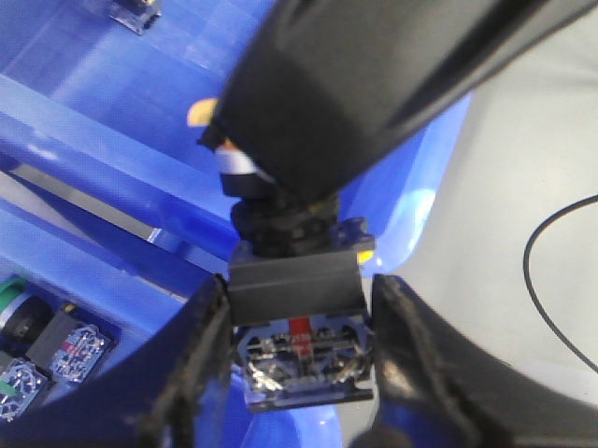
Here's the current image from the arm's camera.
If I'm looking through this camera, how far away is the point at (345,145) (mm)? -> Approximately 93 mm.
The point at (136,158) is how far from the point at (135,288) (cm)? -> Approximately 5 cm.
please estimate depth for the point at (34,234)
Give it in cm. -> Approximately 17 cm.
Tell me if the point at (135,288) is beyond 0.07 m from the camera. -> Yes.
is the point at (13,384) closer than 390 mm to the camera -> Yes.
